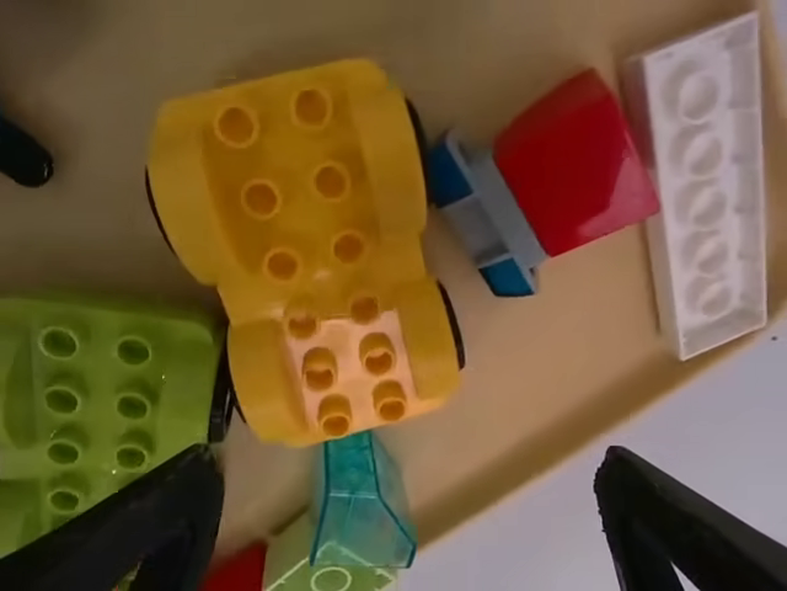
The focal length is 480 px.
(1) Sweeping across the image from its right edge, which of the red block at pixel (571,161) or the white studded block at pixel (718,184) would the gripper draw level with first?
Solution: the white studded block
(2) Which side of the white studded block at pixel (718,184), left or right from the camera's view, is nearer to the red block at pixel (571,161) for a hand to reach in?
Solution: left
